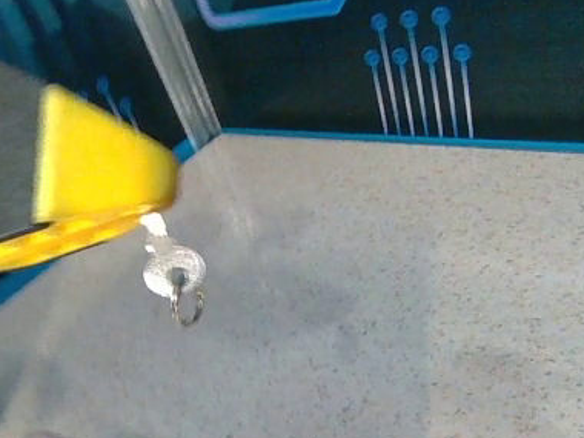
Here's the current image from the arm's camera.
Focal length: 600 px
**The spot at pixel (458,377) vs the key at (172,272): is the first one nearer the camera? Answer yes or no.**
no

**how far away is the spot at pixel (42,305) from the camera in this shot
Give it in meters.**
0.645 meters

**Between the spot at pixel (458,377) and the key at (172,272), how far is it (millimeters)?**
287 millimeters

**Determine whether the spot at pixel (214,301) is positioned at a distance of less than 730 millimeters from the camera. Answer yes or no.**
yes

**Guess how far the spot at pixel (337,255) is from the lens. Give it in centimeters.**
55.9 centimeters

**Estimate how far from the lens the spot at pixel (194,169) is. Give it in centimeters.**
82.4 centimeters

